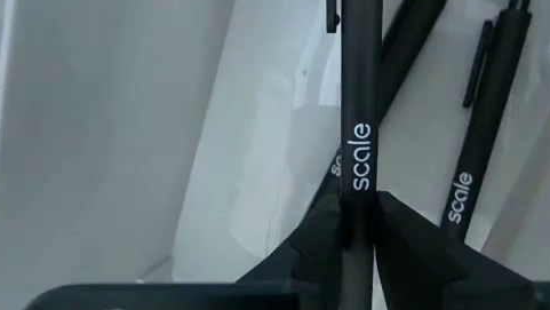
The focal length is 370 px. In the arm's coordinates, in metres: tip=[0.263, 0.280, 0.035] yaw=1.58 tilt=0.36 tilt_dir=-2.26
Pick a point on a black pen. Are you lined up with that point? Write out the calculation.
Black pen: pixel (360, 108)
Going straight down, the gripper lands at: (355, 210)
Gap right in the picture ~ 0.004 m
Gap up in the picture ~ 0.030 m
Picture right, in the arm's axes = (cos(yaw), sin(yaw)) = (cos(1.58), sin(1.58)) = (-0.009, 1.000)
Picture up, in the arm's axes = (-sin(yaw), cos(yaw)) = (-1.000, -0.009)
Move = gap right * picture right + gap up * picture up = 0.004 * (-0.009, 1.000) + 0.030 * (-1.000, -0.009) = (-0.030, 0.004) m
Goal = tip + move = (0.263, 0.280) + (-0.030, 0.004) = (0.233, 0.284) m
Length of the move = sqrt((-0.030)**2 + 0.004**2) = 0.030 m
Lined up (within 0.02 m)? 0.030 >= 0.02, so no
